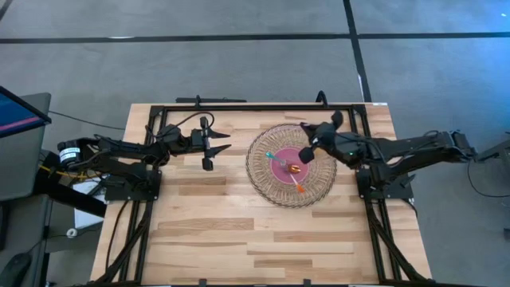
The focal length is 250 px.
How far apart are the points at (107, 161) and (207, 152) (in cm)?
31.1
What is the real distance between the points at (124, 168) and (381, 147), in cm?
80.7
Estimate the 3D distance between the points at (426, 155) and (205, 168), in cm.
69.7
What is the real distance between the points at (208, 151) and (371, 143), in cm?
49.8
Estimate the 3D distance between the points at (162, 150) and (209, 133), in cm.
16.1
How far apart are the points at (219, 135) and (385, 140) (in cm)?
50.5
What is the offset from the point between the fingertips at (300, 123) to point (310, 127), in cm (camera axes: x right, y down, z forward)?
2.7, 1.5, -2.1
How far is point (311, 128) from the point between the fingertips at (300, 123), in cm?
4.0
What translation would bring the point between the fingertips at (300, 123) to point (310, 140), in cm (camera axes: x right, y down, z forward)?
2.1, 5.6, -5.0
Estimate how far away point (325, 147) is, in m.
0.771
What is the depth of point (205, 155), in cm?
83.3
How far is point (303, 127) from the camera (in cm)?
82.7
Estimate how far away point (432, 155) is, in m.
0.778
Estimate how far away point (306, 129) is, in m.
0.817
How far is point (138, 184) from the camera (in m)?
0.913
